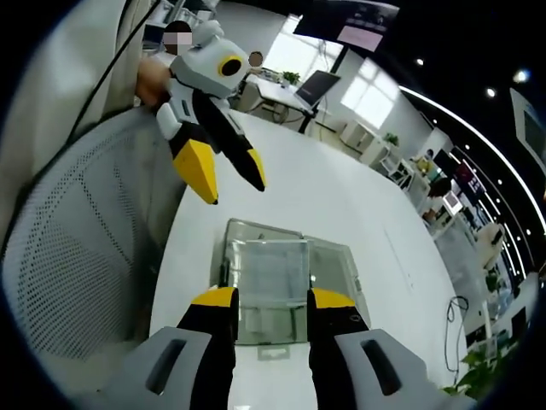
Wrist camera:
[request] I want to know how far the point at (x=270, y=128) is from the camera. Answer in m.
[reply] 0.689 metres
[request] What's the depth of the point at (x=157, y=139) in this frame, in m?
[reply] 0.230 metres
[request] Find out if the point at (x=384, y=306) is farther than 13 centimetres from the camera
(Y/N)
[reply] Y
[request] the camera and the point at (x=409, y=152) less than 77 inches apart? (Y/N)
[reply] N
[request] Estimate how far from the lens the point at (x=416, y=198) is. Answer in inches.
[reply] 61.3 inches
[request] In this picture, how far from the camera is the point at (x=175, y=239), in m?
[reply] 0.232 metres
